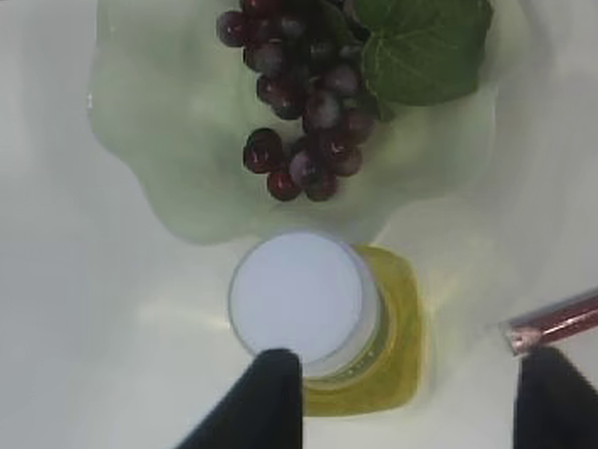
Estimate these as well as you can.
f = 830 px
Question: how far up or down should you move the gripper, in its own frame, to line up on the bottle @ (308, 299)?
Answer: Down by 37 millimetres

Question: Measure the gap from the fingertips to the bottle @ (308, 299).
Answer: 108 millimetres

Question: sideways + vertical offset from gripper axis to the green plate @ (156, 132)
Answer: Left by 125 millimetres, then down by 55 millimetres

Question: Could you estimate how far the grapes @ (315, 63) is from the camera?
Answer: 424 millimetres

